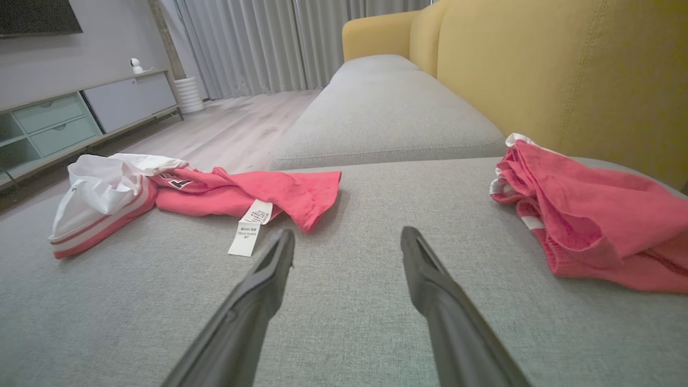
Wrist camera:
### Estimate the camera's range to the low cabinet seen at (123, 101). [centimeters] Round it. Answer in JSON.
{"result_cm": 207}

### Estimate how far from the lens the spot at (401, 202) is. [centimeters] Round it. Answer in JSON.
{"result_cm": 30}

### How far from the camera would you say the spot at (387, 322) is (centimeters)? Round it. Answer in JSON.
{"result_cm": 18}

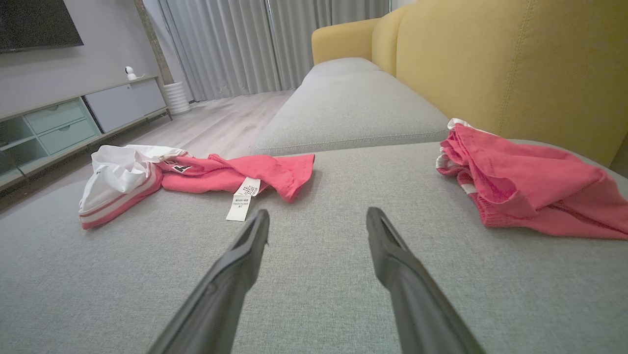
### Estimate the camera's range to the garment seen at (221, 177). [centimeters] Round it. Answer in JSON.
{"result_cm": 33}

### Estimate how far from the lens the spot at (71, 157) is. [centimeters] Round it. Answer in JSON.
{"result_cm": 201}

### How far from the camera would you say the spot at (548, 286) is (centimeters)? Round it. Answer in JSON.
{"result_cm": 17}

